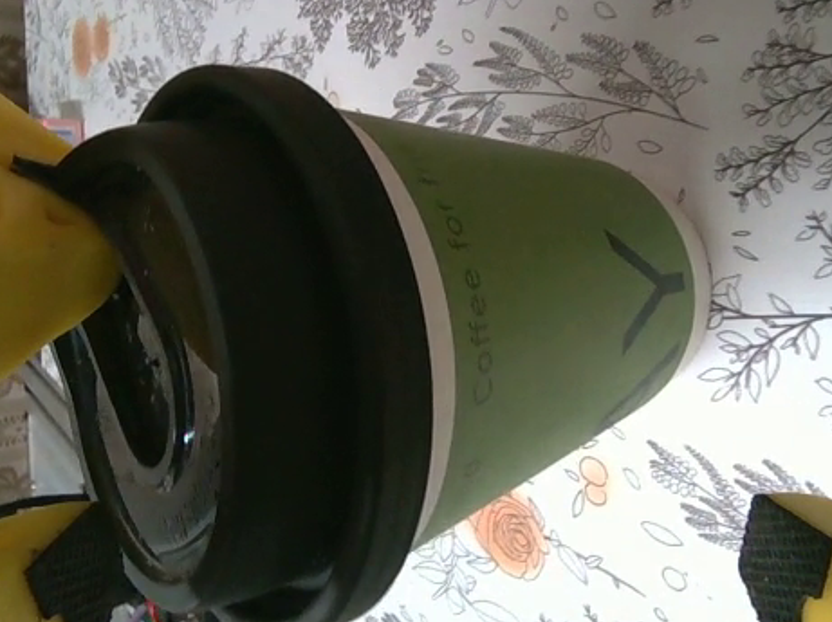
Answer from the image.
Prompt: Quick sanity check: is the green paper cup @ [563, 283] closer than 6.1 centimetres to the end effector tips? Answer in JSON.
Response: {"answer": true}

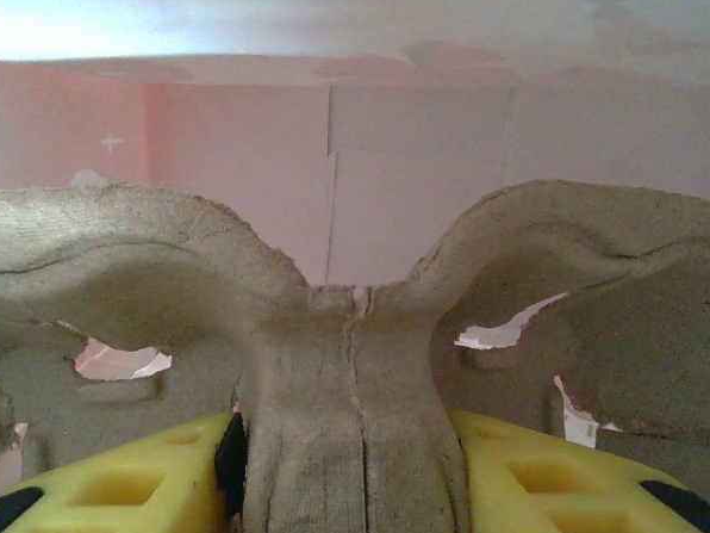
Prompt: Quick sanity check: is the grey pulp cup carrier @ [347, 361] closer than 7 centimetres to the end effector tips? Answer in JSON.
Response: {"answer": true}

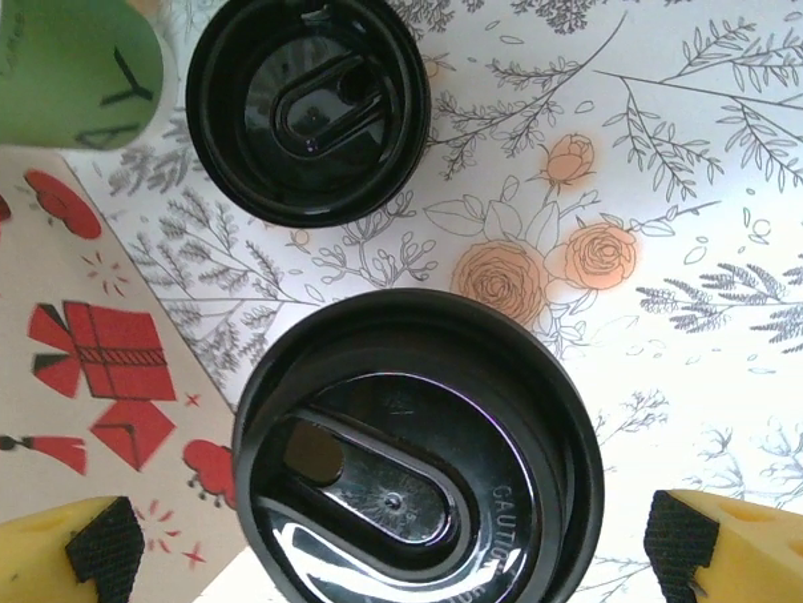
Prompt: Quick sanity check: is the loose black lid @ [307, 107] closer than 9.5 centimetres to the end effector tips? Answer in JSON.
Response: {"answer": false}

